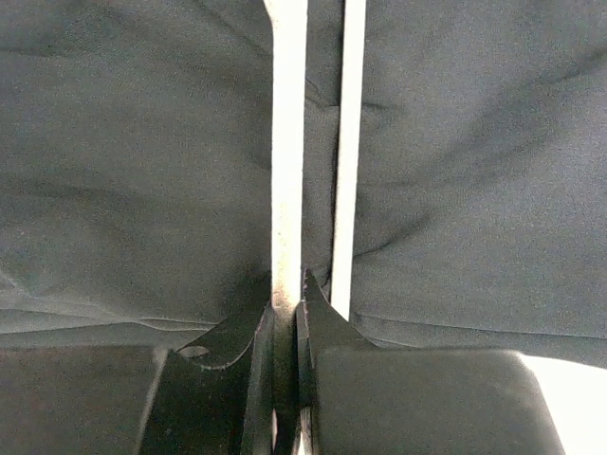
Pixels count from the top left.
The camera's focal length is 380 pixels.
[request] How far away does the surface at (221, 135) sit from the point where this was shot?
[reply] ~0.136 m.
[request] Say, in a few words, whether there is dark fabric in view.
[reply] Yes, there is.
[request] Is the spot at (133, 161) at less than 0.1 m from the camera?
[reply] No.
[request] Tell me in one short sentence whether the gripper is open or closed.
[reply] The gripper's fingers are nearly closed, with a pale strip between them.
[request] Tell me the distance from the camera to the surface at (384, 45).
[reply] ~0.124 m.
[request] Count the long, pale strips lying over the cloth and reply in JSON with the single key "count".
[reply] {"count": 2}
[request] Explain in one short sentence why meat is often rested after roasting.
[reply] Resting lets the juices settle back through the meat, so less is lost when it is cut.
